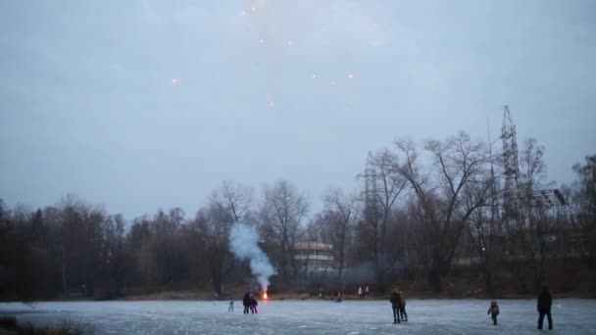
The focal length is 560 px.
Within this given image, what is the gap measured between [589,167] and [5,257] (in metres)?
69.7

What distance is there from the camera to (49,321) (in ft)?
116

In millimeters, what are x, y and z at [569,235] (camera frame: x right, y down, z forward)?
(34816, 8751, 71875)

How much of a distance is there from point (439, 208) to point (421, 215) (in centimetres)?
262

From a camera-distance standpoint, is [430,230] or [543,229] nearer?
[543,229]

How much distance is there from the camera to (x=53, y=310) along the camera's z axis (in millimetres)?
58125

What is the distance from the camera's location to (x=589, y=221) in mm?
68875

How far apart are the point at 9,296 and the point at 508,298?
46.1 metres

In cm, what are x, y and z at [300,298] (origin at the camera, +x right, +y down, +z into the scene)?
(34, 1791, 7656)

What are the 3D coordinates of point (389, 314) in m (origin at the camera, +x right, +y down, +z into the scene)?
(5.93, 9.55, 36.22)

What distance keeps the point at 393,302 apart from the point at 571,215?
5900cm

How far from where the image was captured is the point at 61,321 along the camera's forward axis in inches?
1347

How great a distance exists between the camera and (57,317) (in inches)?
1615

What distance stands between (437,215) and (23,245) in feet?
160

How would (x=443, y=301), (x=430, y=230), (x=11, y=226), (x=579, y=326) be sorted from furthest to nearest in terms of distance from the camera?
(x=430, y=230) > (x=443, y=301) > (x=11, y=226) > (x=579, y=326)

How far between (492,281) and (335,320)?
39.4 meters

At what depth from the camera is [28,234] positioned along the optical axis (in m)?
57.0

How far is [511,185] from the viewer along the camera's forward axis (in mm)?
71062

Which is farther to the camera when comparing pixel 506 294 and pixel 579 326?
pixel 506 294

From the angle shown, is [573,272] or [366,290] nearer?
[573,272]

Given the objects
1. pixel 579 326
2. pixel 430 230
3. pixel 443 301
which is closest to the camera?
pixel 579 326

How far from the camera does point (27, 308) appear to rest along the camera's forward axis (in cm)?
6612

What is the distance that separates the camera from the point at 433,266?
69000 mm
